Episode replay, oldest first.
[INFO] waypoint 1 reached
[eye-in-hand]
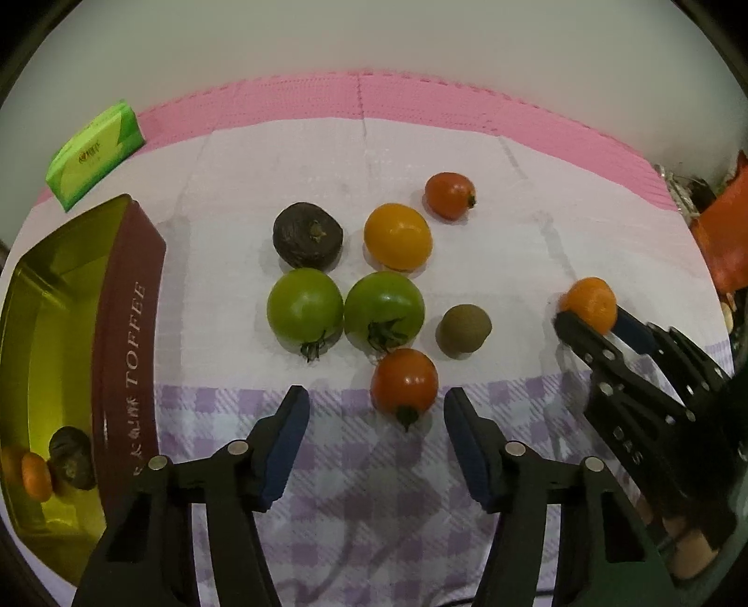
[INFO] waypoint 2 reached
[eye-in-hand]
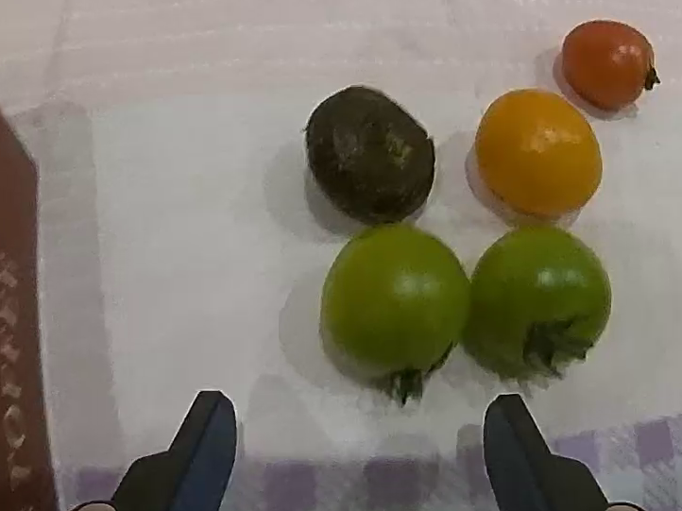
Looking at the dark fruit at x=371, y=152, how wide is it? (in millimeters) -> roughly 39 mm
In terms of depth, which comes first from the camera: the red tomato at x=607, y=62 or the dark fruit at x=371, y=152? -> the dark fruit
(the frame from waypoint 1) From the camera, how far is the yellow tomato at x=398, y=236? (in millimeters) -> roughly 142 mm
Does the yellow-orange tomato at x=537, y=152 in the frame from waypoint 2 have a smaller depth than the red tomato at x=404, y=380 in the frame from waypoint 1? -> no
